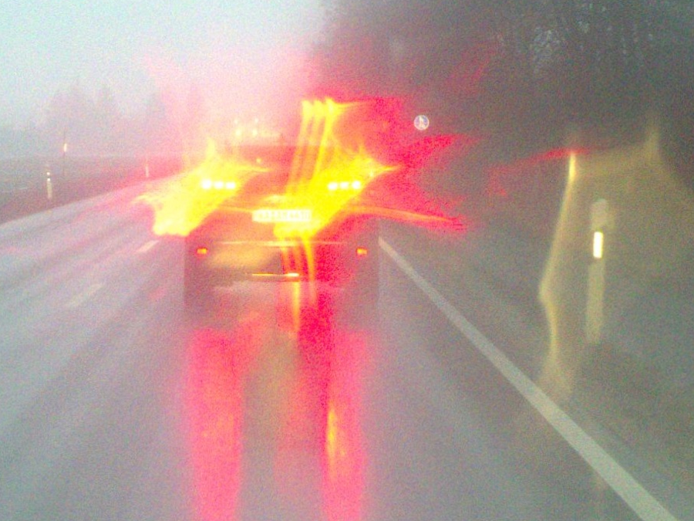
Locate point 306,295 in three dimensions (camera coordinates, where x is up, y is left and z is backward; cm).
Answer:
(-29, 34, -2263)

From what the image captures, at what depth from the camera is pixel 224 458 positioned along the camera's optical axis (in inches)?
895

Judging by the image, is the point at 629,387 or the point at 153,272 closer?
the point at 629,387

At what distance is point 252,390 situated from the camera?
2254cm

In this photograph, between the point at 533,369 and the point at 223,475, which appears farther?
the point at 223,475

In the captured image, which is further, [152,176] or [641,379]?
[152,176]

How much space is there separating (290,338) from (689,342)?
14.4 ft

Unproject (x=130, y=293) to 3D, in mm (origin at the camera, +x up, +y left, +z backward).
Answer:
(-284, 1846, -22575)

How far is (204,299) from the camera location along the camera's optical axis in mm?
22617

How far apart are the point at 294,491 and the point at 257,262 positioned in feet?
6.43

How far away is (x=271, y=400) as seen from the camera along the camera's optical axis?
74.3 feet

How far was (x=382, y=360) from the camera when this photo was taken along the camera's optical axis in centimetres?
2260

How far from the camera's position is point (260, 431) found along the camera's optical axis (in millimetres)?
22666

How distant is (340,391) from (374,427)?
430 mm

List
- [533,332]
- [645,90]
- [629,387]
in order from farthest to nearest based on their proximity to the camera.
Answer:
[645,90] → [533,332] → [629,387]

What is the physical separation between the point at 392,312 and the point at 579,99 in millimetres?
35537

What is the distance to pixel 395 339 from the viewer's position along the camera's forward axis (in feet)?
74.3

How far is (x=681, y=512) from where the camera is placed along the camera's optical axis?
10896 mm

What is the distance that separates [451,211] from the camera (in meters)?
22.8

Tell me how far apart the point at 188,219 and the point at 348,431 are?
225cm

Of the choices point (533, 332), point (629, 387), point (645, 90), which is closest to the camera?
point (629, 387)

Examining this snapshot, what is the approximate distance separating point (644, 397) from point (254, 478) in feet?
19.8

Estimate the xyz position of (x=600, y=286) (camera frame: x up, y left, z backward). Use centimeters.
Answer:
(-19, -188, -1967)
